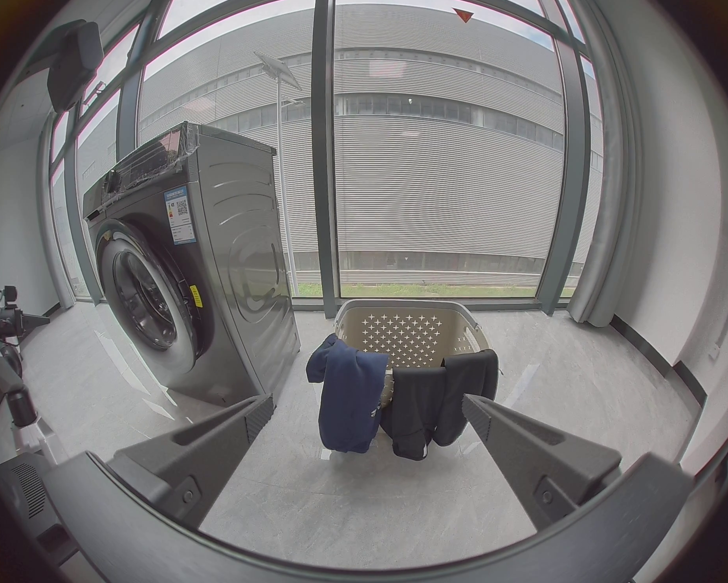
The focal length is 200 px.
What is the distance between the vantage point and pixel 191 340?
36.9cm

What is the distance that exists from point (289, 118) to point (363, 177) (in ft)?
1.595

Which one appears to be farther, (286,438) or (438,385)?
(286,438)

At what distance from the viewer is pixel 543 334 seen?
37.42 inches

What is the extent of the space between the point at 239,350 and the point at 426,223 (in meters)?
1.034

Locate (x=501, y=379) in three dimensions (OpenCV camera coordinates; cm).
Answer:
(57.6, 36.6, 72.2)

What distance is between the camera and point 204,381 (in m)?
0.525

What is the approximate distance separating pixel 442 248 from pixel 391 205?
38.1 centimetres

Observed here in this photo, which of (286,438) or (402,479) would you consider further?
(286,438)

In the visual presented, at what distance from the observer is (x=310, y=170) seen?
0.919m

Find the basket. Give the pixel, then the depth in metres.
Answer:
(409, 334), 0.661 metres

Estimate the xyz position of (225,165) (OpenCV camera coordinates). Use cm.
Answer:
(-31.0, -28.3, 36.0)

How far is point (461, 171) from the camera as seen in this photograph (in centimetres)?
92.9

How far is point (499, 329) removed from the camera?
1027 mm

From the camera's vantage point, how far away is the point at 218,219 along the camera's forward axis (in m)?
0.369

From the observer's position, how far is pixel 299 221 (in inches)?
40.96

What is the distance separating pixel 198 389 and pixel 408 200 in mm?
1245

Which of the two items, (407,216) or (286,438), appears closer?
(286,438)
